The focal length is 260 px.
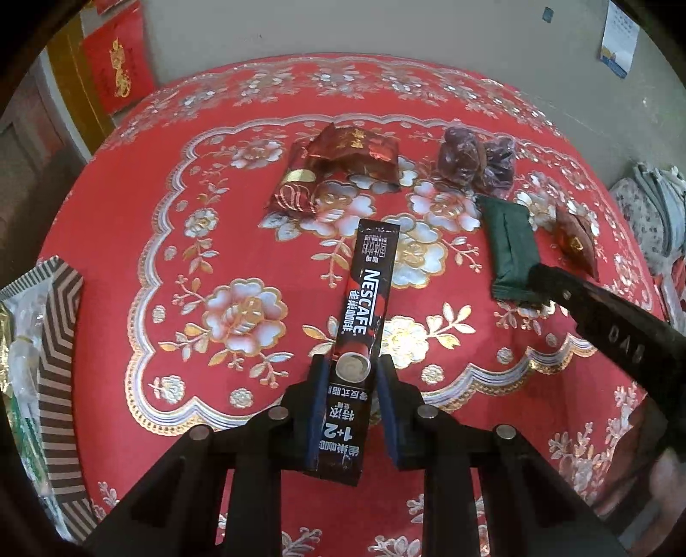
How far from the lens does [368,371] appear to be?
122 mm

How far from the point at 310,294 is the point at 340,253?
3.3 cm

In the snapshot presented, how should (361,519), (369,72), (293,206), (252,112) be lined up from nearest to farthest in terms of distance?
(361,519), (293,206), (252,112), (369,72)

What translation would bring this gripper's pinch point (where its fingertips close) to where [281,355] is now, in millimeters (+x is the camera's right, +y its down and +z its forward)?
(-35, -3, 0)

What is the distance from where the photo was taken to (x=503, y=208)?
0.582 feet

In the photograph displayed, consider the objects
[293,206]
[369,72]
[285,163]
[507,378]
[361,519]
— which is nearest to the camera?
[361,519]

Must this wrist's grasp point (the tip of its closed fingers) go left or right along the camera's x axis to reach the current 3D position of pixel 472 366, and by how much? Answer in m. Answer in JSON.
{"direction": "right", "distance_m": 0.071}

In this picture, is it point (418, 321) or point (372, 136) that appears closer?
point (418, 321)

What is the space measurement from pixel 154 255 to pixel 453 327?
20.6cm

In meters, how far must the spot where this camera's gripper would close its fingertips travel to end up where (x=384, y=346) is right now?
0.021

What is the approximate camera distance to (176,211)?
0.164m

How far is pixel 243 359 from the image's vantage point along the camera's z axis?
0.128 meters

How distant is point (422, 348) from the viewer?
138mm

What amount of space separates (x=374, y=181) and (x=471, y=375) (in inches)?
5.95

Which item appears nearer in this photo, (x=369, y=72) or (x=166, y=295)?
(x=166, y=295)

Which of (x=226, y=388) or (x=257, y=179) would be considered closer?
(x=226, y=388)

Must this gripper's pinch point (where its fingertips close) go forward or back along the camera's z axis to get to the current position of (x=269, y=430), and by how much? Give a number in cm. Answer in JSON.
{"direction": "back", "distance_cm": 6.0}

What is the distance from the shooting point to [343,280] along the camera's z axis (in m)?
0.151

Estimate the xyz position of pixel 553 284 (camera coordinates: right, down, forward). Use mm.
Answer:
(126, -6, 127)

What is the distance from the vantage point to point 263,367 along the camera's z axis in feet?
0.418

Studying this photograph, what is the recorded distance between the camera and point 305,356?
0.432 ft

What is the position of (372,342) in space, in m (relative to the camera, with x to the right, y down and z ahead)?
(0.011, 0.023, 0.127)

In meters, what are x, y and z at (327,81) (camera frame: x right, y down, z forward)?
(-0.030, -0.294, 0.273)

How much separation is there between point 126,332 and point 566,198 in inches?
17.14

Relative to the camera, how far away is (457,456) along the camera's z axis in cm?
5.9

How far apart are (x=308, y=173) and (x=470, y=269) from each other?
0.129m

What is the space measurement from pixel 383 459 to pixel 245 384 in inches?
3.15
